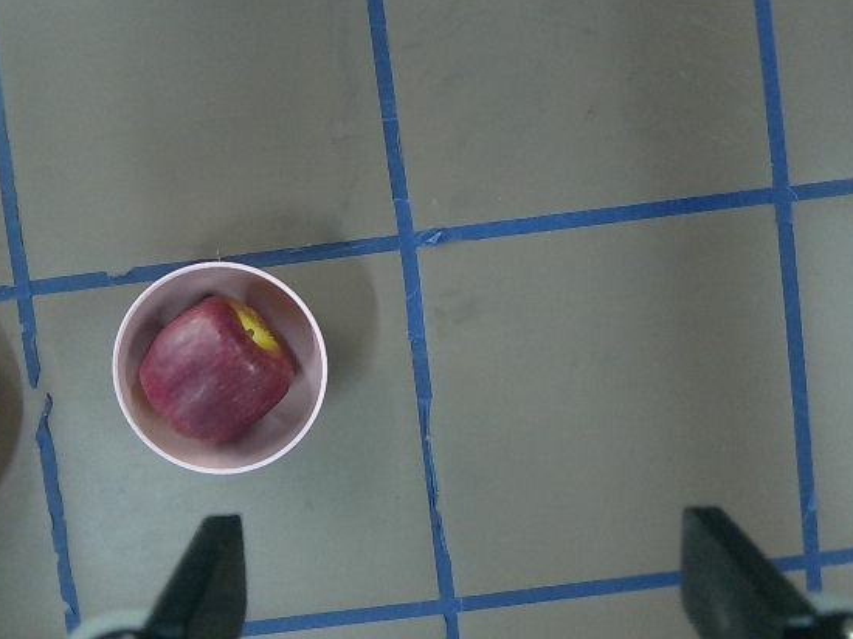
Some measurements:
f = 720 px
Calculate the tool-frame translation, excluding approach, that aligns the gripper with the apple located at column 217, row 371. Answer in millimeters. left 115 mm and down 22 mm
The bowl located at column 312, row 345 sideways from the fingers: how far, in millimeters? left 70 mm
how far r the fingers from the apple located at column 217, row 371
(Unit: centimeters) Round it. 26 cm
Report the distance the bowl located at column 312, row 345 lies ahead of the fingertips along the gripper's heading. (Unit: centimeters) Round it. 27 cm
